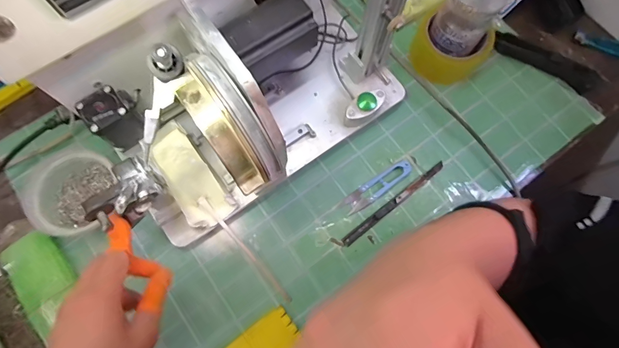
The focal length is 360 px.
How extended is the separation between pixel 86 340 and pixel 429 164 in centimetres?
39.9

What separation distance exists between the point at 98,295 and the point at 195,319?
149mm

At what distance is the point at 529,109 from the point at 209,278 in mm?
474

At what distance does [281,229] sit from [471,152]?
266 millimetres

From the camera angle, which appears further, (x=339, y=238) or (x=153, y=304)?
(x=339, y=238)

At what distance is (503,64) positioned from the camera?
499 mm

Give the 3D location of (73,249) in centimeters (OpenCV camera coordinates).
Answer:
(-28.4, 9.1, 42.6)

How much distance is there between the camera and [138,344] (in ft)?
0.928

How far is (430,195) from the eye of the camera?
450 mm

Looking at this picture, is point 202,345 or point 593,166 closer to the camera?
point 202,345

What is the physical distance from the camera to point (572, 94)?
0.491 metres

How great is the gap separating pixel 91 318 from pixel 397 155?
1.205 ft

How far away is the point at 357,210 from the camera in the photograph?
0.444 metres

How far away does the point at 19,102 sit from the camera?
19.09 inches

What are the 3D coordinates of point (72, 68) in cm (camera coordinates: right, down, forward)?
(-22.8, -10.1, 34.1)

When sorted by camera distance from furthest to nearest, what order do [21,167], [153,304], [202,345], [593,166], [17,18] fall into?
1. [593,166]
2. [21,167]
3. [202,345]
4. [153,304]
5. [17,18]

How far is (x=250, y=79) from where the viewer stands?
0.259m

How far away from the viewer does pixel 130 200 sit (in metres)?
0.312

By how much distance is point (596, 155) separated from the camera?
1.946 feet

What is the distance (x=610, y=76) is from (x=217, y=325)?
24.45 inches

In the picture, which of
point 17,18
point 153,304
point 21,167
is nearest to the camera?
point 17,18

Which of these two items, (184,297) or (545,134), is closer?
(184,297)

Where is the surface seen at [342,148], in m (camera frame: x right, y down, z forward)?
(0.043, -0.033, 0.469)
